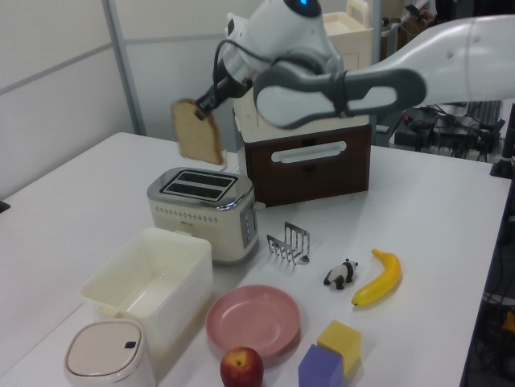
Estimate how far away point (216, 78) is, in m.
0.894
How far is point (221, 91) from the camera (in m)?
0.901
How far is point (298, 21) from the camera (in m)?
0.733
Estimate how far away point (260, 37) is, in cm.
77.3
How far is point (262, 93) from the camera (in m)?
0.732
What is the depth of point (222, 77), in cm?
88.1
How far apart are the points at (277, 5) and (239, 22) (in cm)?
15.1
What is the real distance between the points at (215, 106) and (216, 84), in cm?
6.9
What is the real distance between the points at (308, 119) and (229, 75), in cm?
21.7
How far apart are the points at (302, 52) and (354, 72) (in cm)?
11.8
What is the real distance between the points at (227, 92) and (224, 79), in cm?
2.7
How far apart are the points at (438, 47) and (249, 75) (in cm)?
32.2
